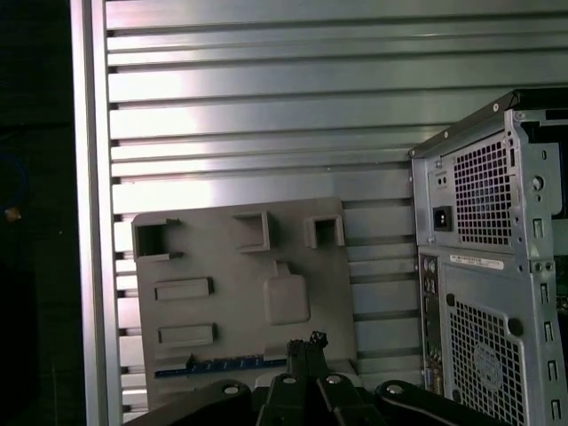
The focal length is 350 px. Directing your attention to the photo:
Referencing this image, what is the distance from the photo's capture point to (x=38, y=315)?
113.3cm

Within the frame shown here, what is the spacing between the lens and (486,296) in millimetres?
247

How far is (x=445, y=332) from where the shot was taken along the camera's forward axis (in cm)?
30.9

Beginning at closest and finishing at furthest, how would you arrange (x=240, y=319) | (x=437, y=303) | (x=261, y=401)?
(x=261, y=401), (x=437, y=303), (x=240, y=319)

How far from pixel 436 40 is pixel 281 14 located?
0.559 feet

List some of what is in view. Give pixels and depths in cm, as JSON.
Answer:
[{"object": "thin blue ram stick", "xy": [223, 366], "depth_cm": 34.0}, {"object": "grey plastic tray", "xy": [223, 265], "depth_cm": 36.0}]

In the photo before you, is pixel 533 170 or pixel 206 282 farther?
pixel 206 282

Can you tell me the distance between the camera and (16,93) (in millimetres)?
1171

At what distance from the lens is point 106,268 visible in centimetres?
36.5

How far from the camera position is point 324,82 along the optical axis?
1.232 ft

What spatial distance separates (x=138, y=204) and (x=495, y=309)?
0.33 metres

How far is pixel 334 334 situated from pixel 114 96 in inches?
13.39

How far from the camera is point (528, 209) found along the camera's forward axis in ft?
0.67

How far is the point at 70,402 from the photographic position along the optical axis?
1.13m

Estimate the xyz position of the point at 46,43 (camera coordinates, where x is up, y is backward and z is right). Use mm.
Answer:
(591, -1181, -802)

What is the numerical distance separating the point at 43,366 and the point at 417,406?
1.38 m

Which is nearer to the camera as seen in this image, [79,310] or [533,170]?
[533,170]

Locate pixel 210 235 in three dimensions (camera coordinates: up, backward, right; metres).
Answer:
(-0.018, -0.361, -0.074)
